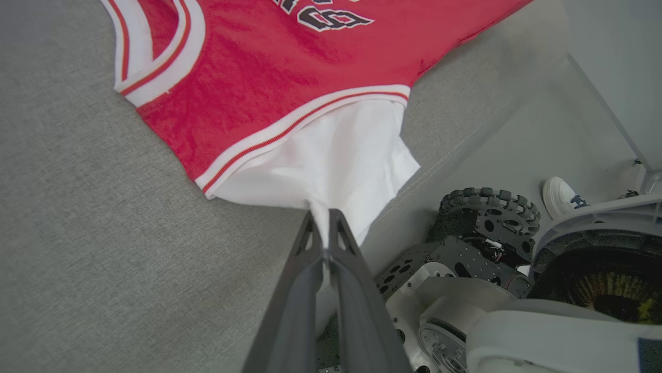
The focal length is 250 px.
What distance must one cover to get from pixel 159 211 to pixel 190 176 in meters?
0.029

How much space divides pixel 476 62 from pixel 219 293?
38.8 cm

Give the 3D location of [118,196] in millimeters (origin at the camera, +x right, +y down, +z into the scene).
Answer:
(-133, -2, 155)

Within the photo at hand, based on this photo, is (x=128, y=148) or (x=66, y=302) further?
(x=128, y=148)

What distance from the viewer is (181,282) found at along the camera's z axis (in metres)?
0.160

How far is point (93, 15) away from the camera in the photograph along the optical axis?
173 millimetres

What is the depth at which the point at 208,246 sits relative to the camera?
170 mm

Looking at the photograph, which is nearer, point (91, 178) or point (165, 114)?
point (91, 178)

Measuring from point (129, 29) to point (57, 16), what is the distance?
0.051 meters

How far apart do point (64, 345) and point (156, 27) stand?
0.214 meters

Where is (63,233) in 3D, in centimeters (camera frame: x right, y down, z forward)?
(-15.6, 2.0, 14.1)

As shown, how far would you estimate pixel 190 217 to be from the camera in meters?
0.169

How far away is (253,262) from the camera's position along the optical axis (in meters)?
0.178

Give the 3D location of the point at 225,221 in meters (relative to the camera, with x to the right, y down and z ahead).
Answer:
(-0.074, 0.016, 0.177)

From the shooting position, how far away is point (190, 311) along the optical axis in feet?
0.518

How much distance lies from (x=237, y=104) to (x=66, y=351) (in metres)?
0.180

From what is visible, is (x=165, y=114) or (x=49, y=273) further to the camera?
(x=165, y=114)

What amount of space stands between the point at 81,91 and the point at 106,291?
131mm

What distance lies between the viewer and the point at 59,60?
0.519 feet

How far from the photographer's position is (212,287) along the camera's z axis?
0.543 ft

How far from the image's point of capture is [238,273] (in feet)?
0.567
